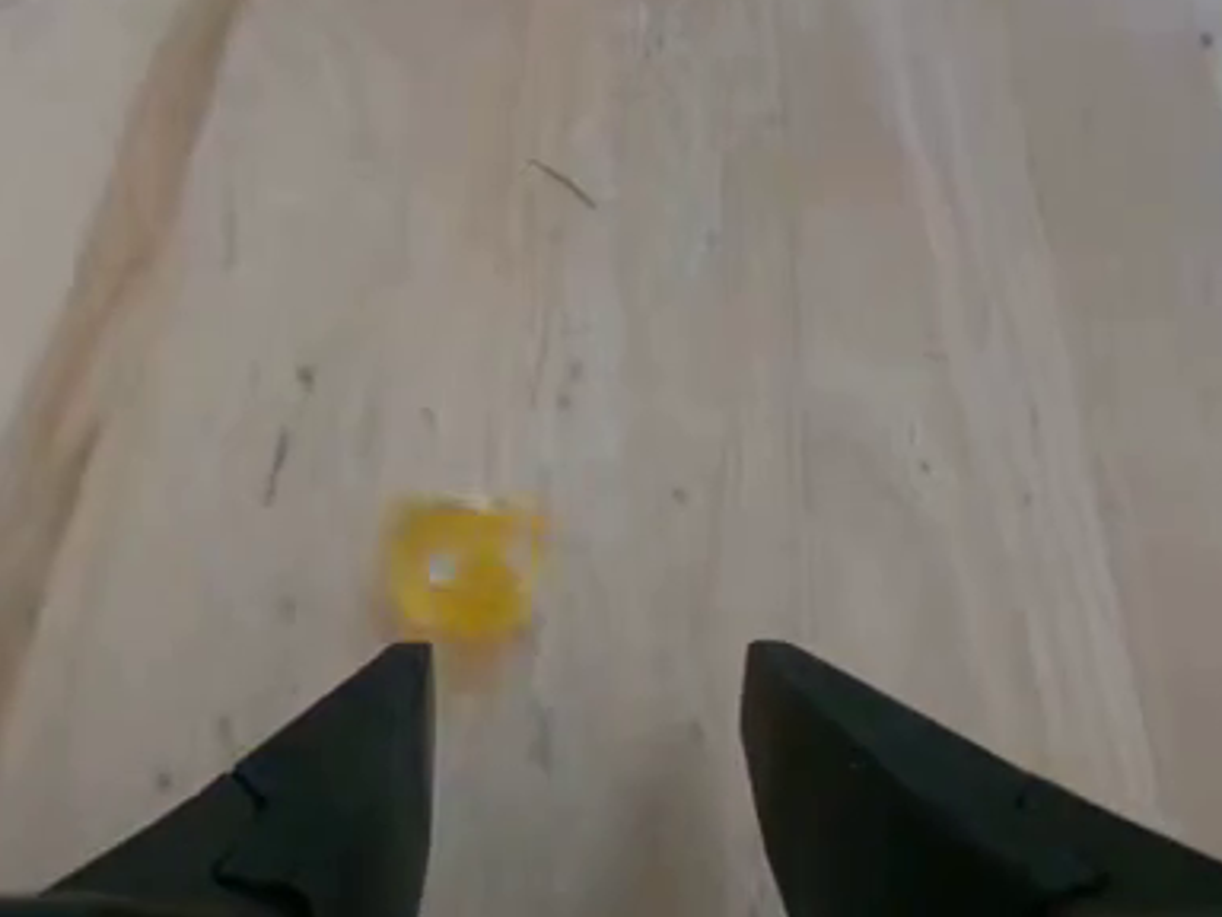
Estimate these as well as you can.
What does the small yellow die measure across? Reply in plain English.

Probably around 18 mm.

